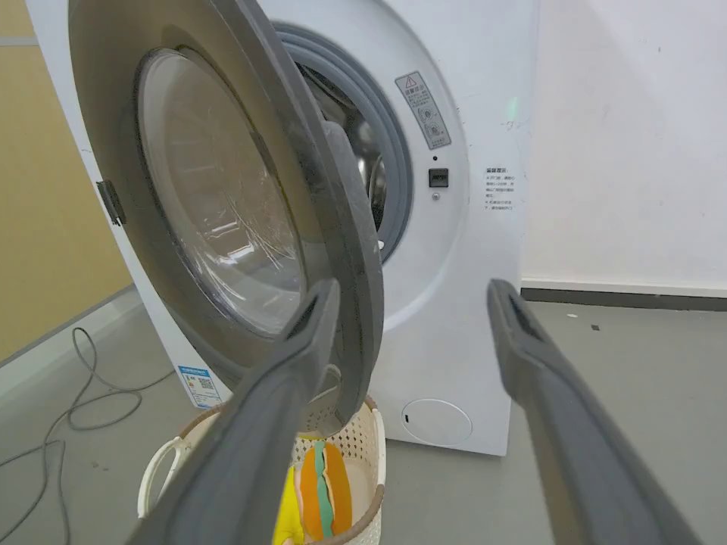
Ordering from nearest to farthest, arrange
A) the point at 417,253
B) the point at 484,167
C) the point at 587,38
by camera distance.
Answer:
the point at 484,167 → the point at 417,253 → the point at 587,38

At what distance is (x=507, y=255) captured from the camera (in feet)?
1.359

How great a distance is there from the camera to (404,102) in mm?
394

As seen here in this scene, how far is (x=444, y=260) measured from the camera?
46.3cm

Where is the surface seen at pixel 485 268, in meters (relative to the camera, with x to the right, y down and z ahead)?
(0.145, -0.005, 0.432)

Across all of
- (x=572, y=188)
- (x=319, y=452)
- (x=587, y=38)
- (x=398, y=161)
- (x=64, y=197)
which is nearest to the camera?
(x=398, y=161)

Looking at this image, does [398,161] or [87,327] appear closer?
[398,161]

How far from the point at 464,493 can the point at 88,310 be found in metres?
1.133

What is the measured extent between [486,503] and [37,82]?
1354 mm

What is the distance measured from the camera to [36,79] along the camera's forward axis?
37.51 inches

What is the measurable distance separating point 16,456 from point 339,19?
1.016m

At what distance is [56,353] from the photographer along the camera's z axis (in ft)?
3.506

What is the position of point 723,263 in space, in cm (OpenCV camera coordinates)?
(85.1, -2.2, 76.7)

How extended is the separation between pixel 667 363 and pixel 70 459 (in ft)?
4.065

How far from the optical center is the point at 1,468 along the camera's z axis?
0.766 metres

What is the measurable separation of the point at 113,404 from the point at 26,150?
2.156 feet

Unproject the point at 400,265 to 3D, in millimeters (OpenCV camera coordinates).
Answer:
(50, -9, 491)

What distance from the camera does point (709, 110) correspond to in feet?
2.153

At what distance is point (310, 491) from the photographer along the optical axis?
52.8 cm

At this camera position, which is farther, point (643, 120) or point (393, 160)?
point (643, 120)

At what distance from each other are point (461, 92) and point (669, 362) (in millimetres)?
771

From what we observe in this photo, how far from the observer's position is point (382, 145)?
0.422 m
